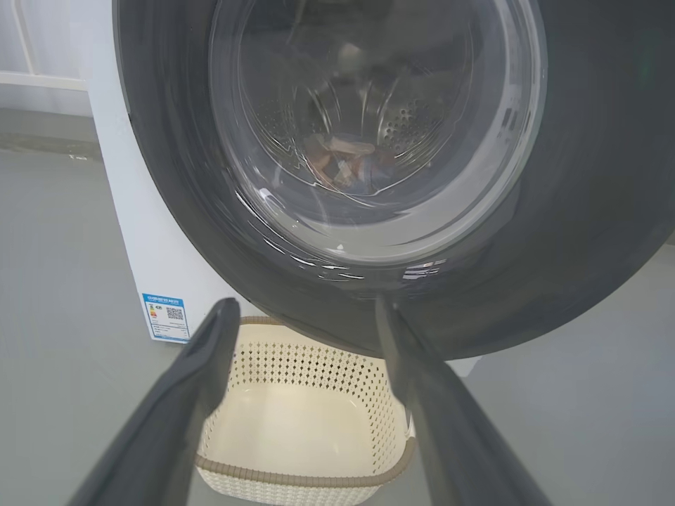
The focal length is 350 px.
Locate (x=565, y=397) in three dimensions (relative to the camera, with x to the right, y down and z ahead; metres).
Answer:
(0.416, 0.264, 0.632)

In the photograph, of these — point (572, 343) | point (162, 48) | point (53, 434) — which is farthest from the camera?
point (572, 343)

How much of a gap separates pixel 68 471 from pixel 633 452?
33.58 inches

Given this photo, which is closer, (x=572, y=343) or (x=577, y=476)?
(x=577, y=476)

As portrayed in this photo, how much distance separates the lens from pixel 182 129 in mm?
346

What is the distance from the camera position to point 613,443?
0.565 metres

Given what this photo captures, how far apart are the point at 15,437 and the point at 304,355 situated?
0.428 m

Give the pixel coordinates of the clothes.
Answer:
(346, 162)

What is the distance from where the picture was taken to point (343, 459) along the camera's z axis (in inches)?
19.34

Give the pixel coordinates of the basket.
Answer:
[304,421]

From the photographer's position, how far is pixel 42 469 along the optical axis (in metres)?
0.417

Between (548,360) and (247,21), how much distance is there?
2.577 ft

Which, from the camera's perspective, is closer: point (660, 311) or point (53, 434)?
point (53, 434)

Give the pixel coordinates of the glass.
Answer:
(374, 126)

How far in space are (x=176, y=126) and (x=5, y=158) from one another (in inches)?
41.77

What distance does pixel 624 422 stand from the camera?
0.604 metres

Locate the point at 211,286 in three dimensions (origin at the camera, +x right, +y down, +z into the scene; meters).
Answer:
(-0.186, 0.051, 0.499)

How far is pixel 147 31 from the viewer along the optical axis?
28.2 cm

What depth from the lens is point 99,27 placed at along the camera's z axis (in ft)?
0.994

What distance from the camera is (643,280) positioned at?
1024mm
